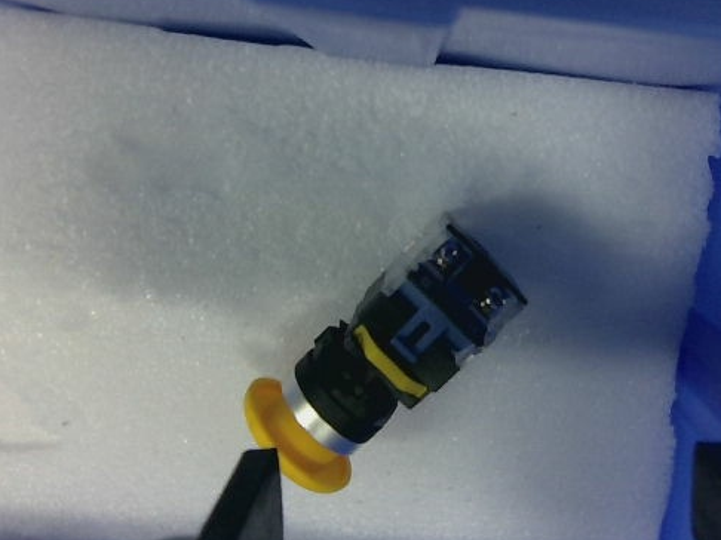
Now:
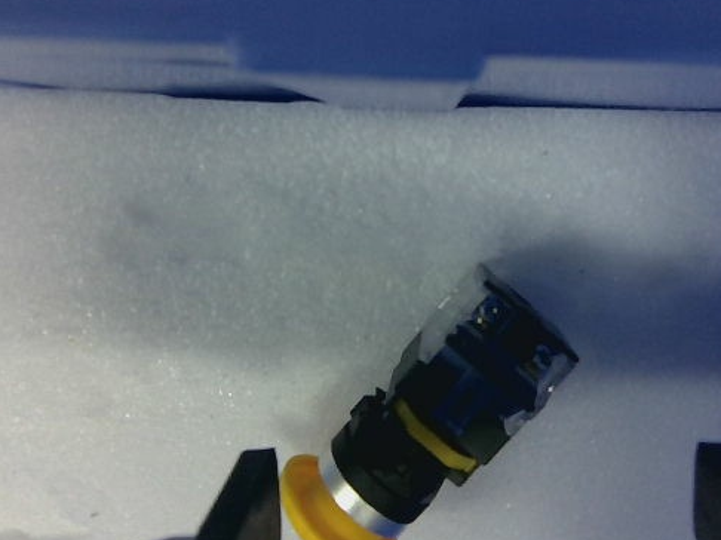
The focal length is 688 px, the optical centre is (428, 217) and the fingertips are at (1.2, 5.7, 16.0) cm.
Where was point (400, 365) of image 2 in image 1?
[363, 300]
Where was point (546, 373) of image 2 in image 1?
[497, 313]
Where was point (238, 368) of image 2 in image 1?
[211, 294]
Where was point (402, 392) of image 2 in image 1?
[364, 321]
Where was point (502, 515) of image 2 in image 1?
[448, 447]
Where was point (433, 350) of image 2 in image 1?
[395, 285]
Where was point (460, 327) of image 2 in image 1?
[422, 264]
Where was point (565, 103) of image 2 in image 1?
[537, 68]
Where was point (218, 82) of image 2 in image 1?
[213, 17]
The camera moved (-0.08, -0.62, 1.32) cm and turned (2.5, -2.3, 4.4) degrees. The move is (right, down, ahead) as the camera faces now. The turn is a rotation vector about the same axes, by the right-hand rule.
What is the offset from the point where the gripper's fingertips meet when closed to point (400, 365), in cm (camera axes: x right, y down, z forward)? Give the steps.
Same point in image 1: (363, 300)
Lens distortion: small
With the camera's turn undone = (363, 300) rotated by (-2.5, 2.3, -4.4) degrees = (398, 334)
Shift in y = 334 - 365 = -31 px
Pixels from centre = 334 - 217 = 117 px
Depth = (focal length * move down - pixels from centre * move ahead) / shift = (688 * (-0.62) - 117 * 1.32) / (-31) = (-426.56 - 154.44) / (-31) = -581 / (-31) = 18.7 cm
Right of the camera = (x - centre x) * depth / focal length = (400 - 428) * 18.7 / 688 = -0.8 cm
Down from the camera = (y - centre y) * depth / focal length = (365 - 217) * 18.7 / 688 = 4.0 cm
Offset = (right, down, depth) - fingertips = (-0.8, 4.0, 18.7) - (1.2, 5.7, 16.0) = (-2.0, -1.7, 2.7) cm
Would the fingertips close on that exact spot? no
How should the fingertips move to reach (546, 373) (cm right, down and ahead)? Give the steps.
Same point in image 1: (497, 313)
Lens distortion: small
With the camera's turn undone = (497, 313) rotated by (-2.5, 2.3, -4.4) degrees = (534, 338)
Shift in y = 338 - 373 = -35 px
Pixels from centre = 338 - 217 = 121 px
Depth = (focal length * move down - pixels from centre * move ahead) / shift = (688 * (-0.62) - 121 * 1.32) / (-35) = (-426.56 - 159.72) / (-35) = -586.28 / (-35) = 16.8 cm
Right of the camera = (x - centre x) * depth / focal length = (546 - 428) * 16.8 / 688 = 2.9 cm
Down from the camera = (y - centre y) * depth / focal length = (373 - 217) * 16.8 / 688 = 3.8 cm
Offset = (right, down, depth) - fingertips = (2.9, 3.8, 16.8) - (1.2, 5.7, 16.0) = (1.7, -1.9, 0.8) cm
Would the fingertips close on that exact spot? no
